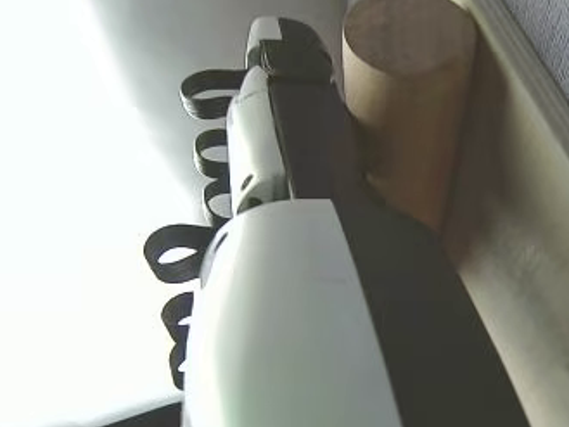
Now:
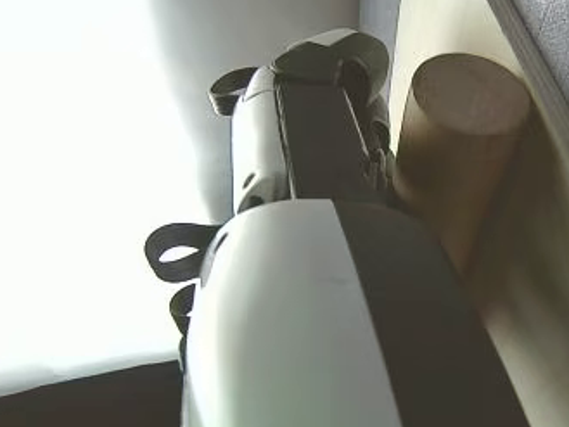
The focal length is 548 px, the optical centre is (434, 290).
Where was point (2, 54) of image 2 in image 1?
out of view
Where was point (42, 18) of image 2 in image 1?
out of view
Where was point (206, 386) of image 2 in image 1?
on the gripper
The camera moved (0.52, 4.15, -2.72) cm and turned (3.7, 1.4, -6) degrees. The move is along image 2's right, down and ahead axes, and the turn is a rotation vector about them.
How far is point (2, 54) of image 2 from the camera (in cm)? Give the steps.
Same point in image 1: out of view, so can't triangulate
Depth by eye ≈ 26.2 cm
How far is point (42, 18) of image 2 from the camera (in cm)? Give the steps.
Same point in image 1: out of view, so can't triangulate
Depth by eye ≈ 25.3 cm
